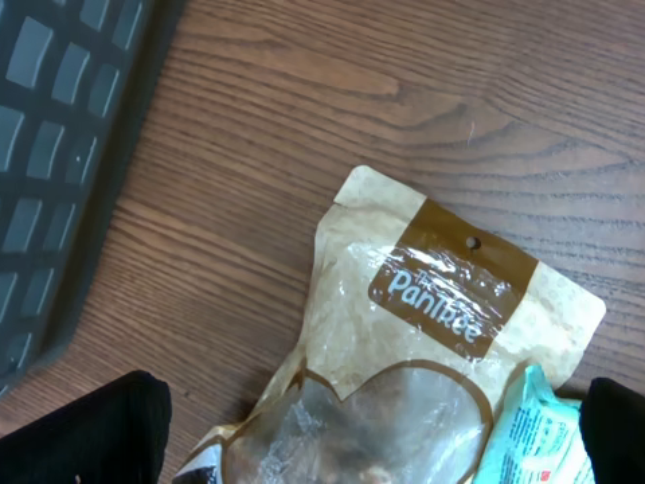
What's the along-axis gap between the gripper tips and the teal packet at <535, 452>?
(1) 7.0 cm
(2) 15.1 cm
1
The teal packet at <535, 452>, left or right of the fingertips, and how much?
(1) right 7.8 cm
(2) left 7.8 cm
1
How should the TCP move vertically in its camera image, up or down, to point straight at the teal packet at <535, 452>?
(1) down
(2) up
1
Looking at this frame, should the TCP go left to align with the tan Panitee pouch at <440, 309>?
(1) No
(2) Yes
1
After going 20 cm forward, am I still short of the tan Panitee pouch at <440, 309>?
(1) Yes
(2) No
2
